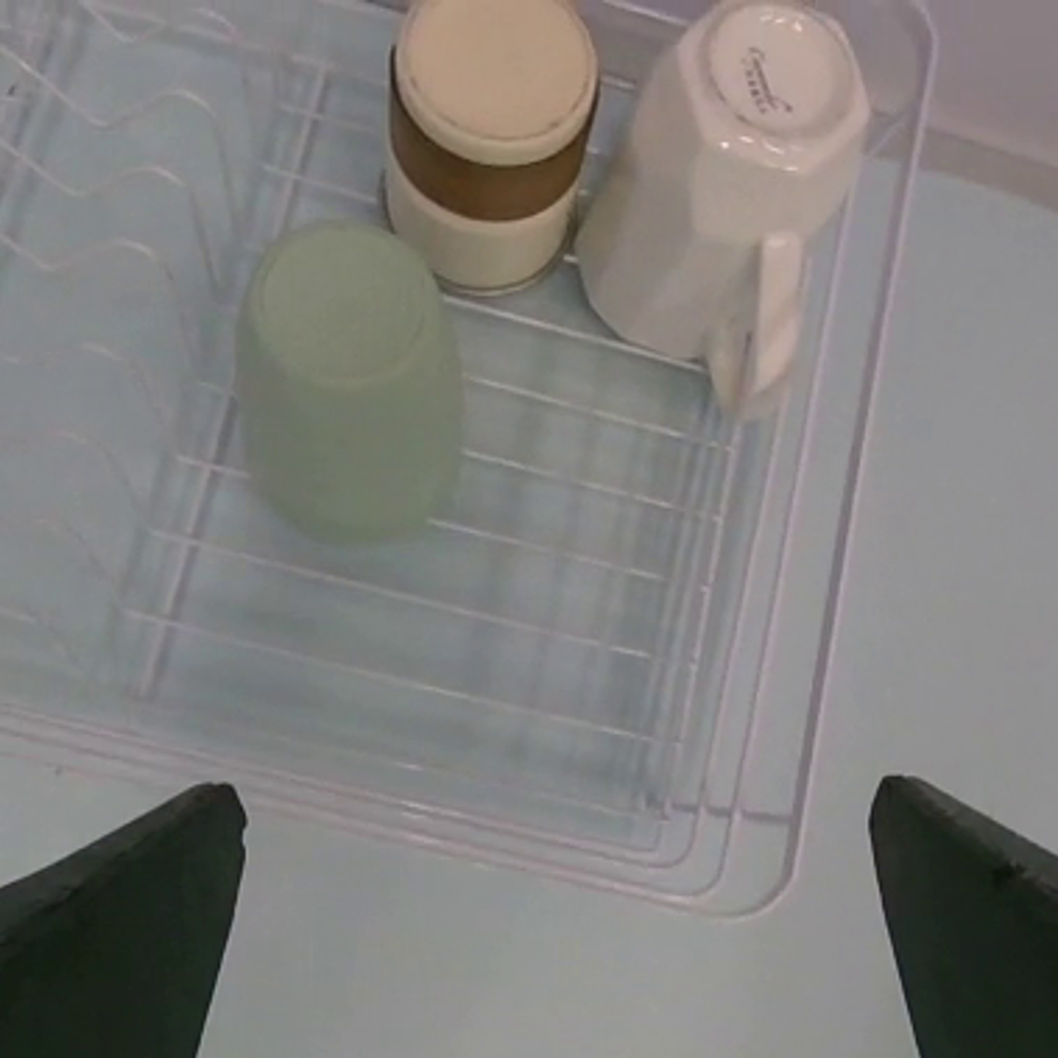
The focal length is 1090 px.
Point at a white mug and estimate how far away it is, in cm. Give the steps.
Location: (727, 182)
Edges: (619, 154), (821, 229)
Size in pixels = sqrt((821 - 619)^2 + (229 - 154)^2) = 215 px
Actual size: about 7.1 cm
Distance from the camera = focal length * actual size / size in pixels = 1090 * 7.1 / 215 = 36.0 cm
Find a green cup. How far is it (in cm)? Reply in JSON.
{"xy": [350, 378], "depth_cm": 30.1}
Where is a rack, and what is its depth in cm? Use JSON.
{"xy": [760, 872], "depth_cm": 42.4}
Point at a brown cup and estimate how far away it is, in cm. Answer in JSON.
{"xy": [489, 127], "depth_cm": 34.1}
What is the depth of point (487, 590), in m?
0.425
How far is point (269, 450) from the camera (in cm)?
34.1
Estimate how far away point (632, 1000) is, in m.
0.411
